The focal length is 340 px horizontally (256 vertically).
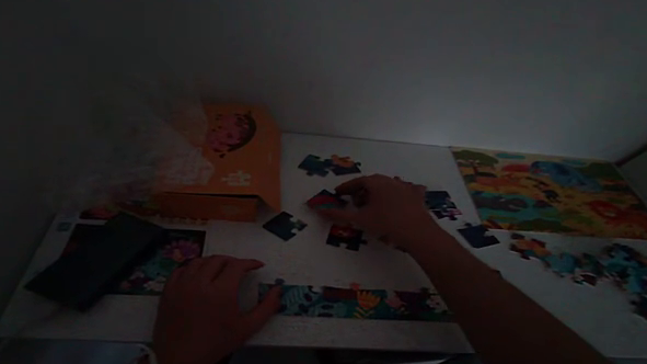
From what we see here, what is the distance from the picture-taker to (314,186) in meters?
0.502

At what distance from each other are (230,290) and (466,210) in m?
0.388

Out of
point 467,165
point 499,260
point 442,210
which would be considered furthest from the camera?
point 467,165

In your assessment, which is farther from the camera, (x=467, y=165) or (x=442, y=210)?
(x=467, y=165)

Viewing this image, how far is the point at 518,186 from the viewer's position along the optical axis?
0.607 m

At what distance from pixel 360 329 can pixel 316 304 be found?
0.059 metres

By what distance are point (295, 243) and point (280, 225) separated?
0.122 ft

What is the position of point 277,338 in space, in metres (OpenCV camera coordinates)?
(-0.045, 0.207, 0.305)

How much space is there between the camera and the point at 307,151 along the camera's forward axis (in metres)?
0.572

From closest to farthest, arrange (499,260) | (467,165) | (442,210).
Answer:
(499,260)
(442,210)
(467,165)

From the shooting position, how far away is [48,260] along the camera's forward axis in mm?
315

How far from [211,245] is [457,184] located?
0.398 metres

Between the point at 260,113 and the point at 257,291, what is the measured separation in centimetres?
33.3

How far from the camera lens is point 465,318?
317mm

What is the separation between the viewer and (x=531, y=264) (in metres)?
0.472

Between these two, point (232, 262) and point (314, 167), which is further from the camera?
point (314, 167)

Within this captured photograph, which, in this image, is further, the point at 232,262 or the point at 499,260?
the point at 499,260

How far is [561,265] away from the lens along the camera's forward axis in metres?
0.481

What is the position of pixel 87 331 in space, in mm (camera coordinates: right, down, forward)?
(-227, 182, 264)

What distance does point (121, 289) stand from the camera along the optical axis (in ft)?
1.009

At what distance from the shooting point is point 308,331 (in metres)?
0.319

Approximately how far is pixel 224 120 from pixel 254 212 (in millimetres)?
174

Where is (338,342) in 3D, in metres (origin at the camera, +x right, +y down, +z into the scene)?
(0.019, 0.218, 0.320)
